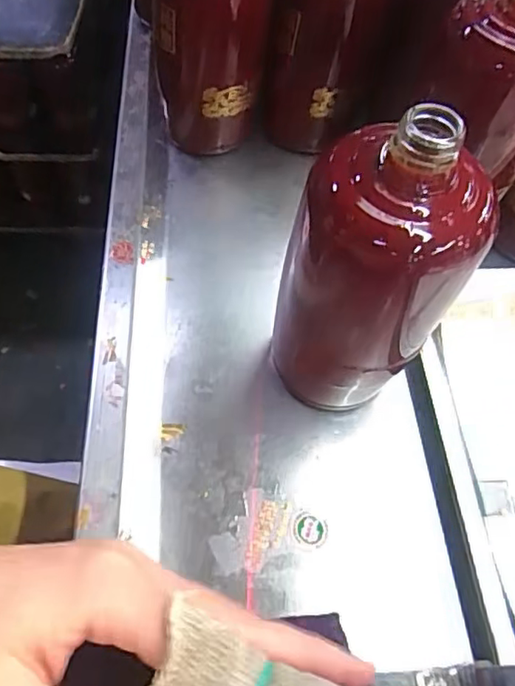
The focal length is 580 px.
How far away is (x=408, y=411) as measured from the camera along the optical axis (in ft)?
1.64

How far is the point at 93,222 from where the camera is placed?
3.906ft

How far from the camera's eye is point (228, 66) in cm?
54.7

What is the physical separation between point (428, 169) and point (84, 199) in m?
1.04

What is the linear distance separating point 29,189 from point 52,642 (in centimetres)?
111.4

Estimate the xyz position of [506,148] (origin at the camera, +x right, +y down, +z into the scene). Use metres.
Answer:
(0.153, -0.122, 0.359)

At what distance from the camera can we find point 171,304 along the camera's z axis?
1.301 feet

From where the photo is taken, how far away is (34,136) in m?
0.97

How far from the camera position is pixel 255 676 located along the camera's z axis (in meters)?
0.18

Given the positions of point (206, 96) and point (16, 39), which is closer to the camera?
point (206, 96)

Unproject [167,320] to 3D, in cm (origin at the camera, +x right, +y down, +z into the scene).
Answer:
(-6.2, -1.7, 38.9)

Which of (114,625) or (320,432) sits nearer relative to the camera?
(114,625)

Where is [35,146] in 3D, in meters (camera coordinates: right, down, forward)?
(-0.394, -0.350, 0.977)

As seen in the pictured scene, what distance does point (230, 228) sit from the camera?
0.44 meters

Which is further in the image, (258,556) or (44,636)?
(258,556)

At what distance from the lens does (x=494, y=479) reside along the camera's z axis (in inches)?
14.01

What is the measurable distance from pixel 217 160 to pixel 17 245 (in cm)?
96.6

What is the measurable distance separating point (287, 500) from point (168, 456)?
72mm

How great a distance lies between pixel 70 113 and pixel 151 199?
62.9cm

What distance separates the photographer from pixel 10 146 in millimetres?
977

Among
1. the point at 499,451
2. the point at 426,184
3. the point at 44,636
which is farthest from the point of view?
the point at 499,451

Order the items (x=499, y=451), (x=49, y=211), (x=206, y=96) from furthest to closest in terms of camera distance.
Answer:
(x=49, y=211), (x=206, y=96), (x=499, y=451)

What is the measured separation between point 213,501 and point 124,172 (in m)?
0.27
